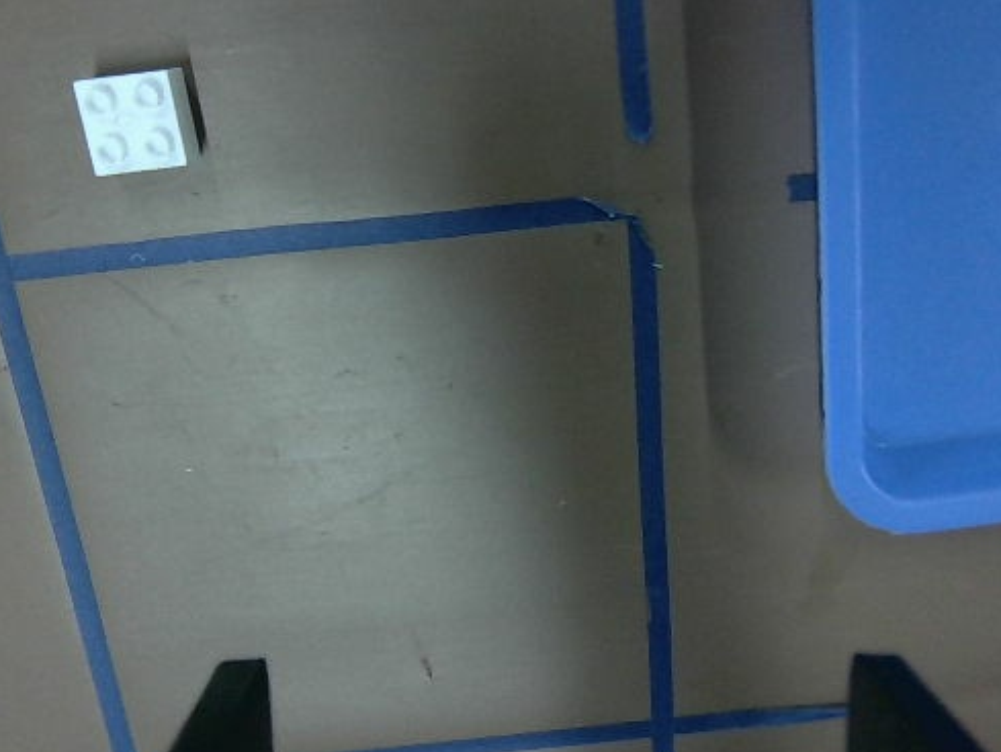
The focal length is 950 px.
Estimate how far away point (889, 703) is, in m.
0.13
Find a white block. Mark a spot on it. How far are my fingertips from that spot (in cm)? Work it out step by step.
Where the fingertips would meet: pixel (564, 668), depth ≈ 16.0 cm
White block: pixel (138, 117), depth ≈ 32.1 cm
Forward = object depth - fingertip depth = 32.1 - 16.0 = 16.1 cm
Right of the fingertips ≈ -13.2 cm
Down from the fingertips ≈ -12.8 cm
Straight-line distance = √(forward² + right² + down²) = √(16.1² + (-13.2)² + (-12.8)²) = 24.4 cm
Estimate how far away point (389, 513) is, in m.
0.39
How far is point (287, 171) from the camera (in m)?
0.35
